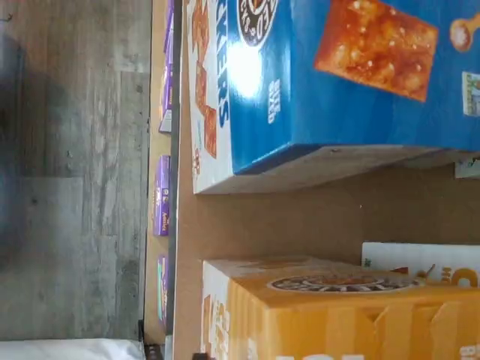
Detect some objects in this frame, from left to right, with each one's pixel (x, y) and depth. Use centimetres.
purple box: [161, 193], 77.8 cm
purple box: [165, 126], 92.6 cm
purple box: [169, 16], 85.3 cm
blue cracker box: [284, 94], 13.4 cm
white box: [454, 264], 24.9 cm

